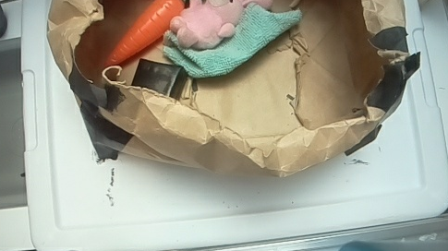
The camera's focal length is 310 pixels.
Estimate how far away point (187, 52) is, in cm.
27.3
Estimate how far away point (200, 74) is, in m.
0.279
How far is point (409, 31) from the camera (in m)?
0.298
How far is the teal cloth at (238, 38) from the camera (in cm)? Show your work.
Physical size ≈ 12.9 cm
Edges: (172, 61), (301, 17)
Apparent size = √((301 - 172)² + (61 - 17)²) = 136 px
Depth = focal length × physical size / apparent size = 310 × 12.9 / 136 = 29.4 cm
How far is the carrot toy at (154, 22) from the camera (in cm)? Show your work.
Physical size ≈ 2.7 cm
Edges: (143, 11), (164, 32)
Apparent size = √((164 - 143)² + (32 - 11)²) = 30 px
Depth = focal length × physical size / apparent size = 310 × 2.7 / 30 = 27.9 cm
